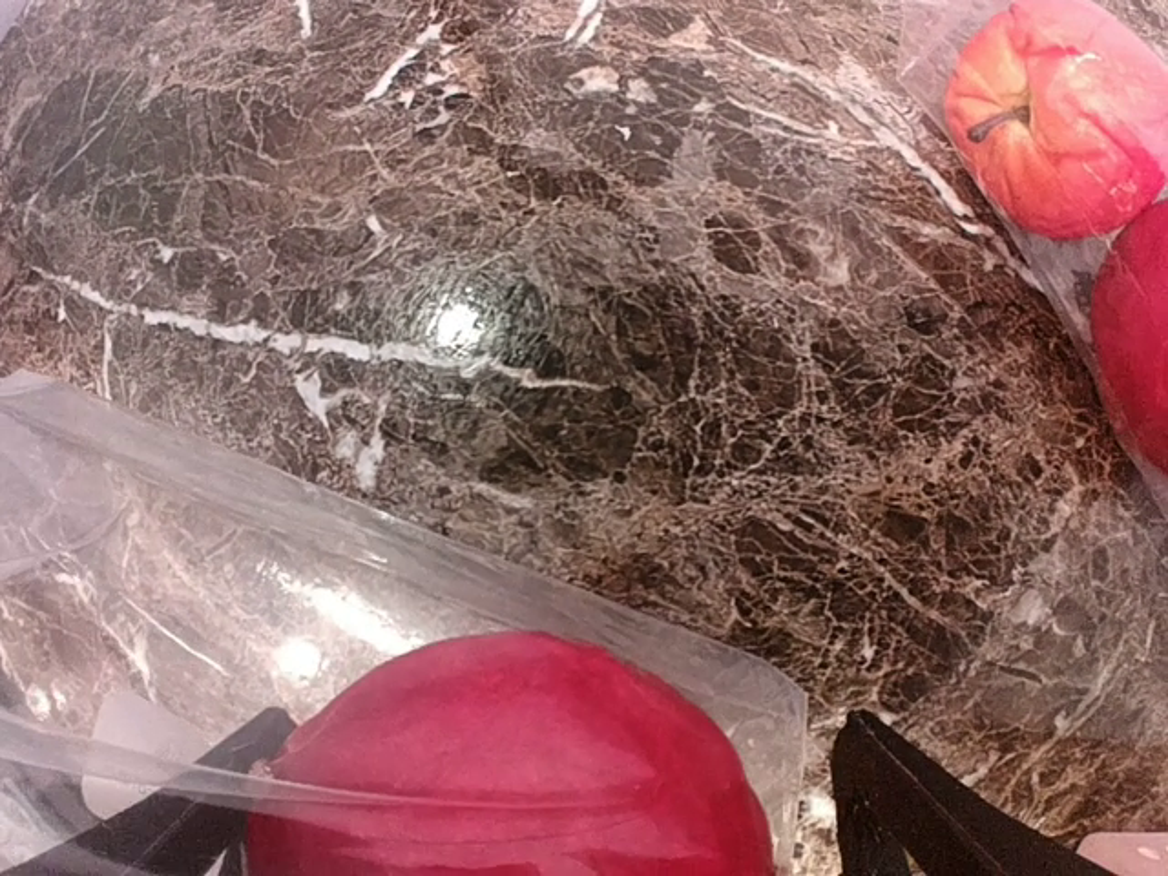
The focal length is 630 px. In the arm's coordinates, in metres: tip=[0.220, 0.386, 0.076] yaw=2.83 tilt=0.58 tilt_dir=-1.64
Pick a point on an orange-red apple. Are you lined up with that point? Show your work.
Orange-red apple: pixel (1055, 99)
Going straight down, the gripper lands at: (569, 756)
Error right in the picture ≈ 0.112 m
Error up in the picture ≈ 0.129 m
Picture right, in the arm's axes = (cos(yaw), sin(yaw)) = (cos(2.83), sin(2.83)) = (-0.952, 0.307)
Picture up, in the arm's axes = (-sin(yaw), cos(yaw)) = (-0.307, -0.952)
Move = error right × picture right + error up × picture up = 0.112 × (-0.952, 0.307) + 0.129 × (-0.307, -0.952) = (-0.146, -0.088) m
Target = tip + move = (0.220, 0.386) + (-0.146, -0.088) = (0.074, 0.298) m
Length of the move = √((-0.146)² + (-0.088)²) = 0.170 m
Lined up (within 0.02 m)? 0.170 ≥ 0.02, so no
